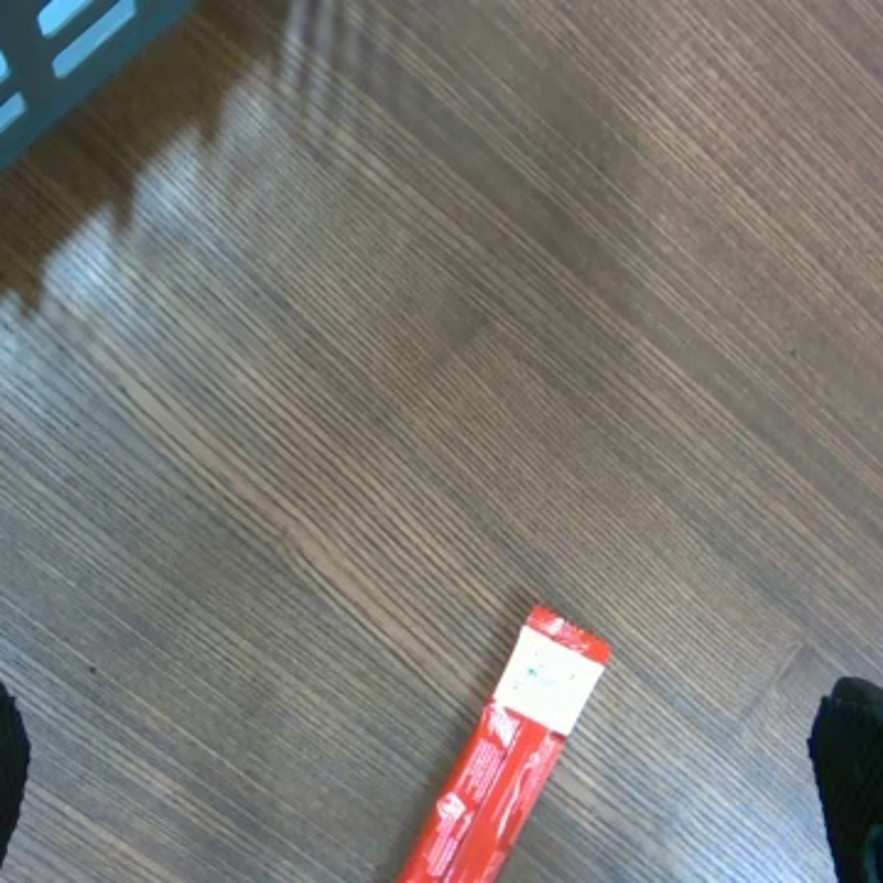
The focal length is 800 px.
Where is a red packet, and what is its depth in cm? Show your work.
Pixel: (560, 653)
Edge pixels: (470, 743), (545, 780)
Span in pixels = √((545 - 470)² + (780 - 743)²) = 84 px
Physical span ≈ 2.8 cm
Distance = focal length × physical span / span in pixels = 800 × 2.8 / 84 = 26.7 cm
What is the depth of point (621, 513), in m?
0.270
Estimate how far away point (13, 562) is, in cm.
22.9
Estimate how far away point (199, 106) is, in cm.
24.5
